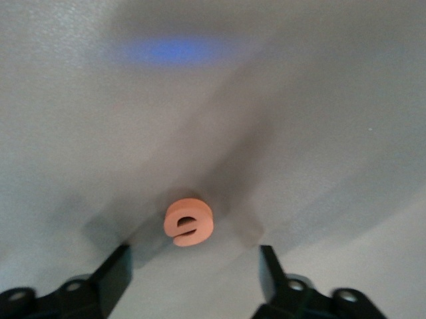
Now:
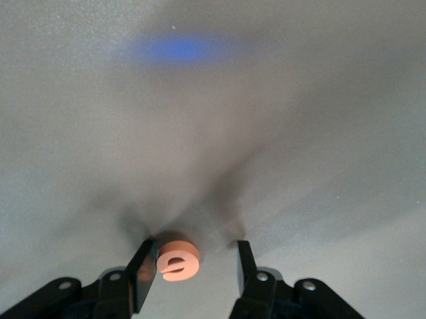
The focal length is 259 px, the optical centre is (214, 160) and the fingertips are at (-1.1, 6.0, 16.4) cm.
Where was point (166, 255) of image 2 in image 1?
[174, 215]
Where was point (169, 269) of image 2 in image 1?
[179, 232]
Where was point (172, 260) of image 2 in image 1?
[182, 220]
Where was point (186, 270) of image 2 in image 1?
[199, 232]
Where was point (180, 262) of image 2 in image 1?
[192, 222]
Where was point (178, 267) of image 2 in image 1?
[190, 228]
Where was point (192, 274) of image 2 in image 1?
[207, 236]
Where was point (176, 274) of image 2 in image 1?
[187, 238]
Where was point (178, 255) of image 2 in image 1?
[189, 214]
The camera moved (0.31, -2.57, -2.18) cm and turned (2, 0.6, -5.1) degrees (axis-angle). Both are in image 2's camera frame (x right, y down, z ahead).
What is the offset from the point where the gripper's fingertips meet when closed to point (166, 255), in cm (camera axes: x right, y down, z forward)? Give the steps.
Same point in image 1: (174, 215)
Lens distortion: small
Without the rotation = (174, 215) rotated by (-2, -0.6, 5.1) degrees = (166, 221)
Disparity in y = 221 - 255 = -34 px
Pixels from centre = 221 - 160 = 61 px
Depth = (focal length * move down - pixels from centre * move ahead) / disparity = (259 * (-2.57) - 61 * (-2.18)) / (-34) = (-665.63 - (-132.98)) / (-34) = -532.65 / (-34) = 15.7 cm
Right of the camera = (x - centre x) * depth / focal length = (166 - 214) * 15.7 / 259 = -2.9 cm
Down from the camera = (y - centre y) * depth / focal length = (255 - 160) * 15.7 / 259 = 5.8 cm
From the fingertips = (right, down, depth) - fingertips = (-2.9, 5.8, 15.7) - (-1.1, 6.0, 16.4) = (-1.8, -0.2, -0.7) cm
Between the fingers? yes
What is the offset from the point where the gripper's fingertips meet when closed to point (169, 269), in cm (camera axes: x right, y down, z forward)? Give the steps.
Same point in image 1: (179, 232)
Lens distortion: small
Without the rotation = (179, 232) rotated by (-2, -0.6, 5.1) degrees = (169, 238)
Disparity in y = 238 - 269 = -31 px
Pixels from centre = 238 - 160 = 78 px
Depth = (focal length * move down - pixels from centre * move ahead) / disparity = (259 * (-2.57) - 78 * (-2.18)) / (-31) = (-665.63 - (-170.04)) / (-31) = -495.59 / (-31) = 16.0 cm
Right of the camera = (x - centre x) * depth / focal length = (169 - 214) * 16.0 / 259 = -2.8 cm
Down from the camera = (y - centre y) * depth / focal length = (269 - 160) * 16.0 / 259 = 6.7 cm
From the fingertips = (right, down, depth) - fingertips = (-2.8, 6.7, 16.0) - (-1.1, 6.0, 16.4) = (-1.7, 0.7, -0.4) cm
Between the fingers? yes
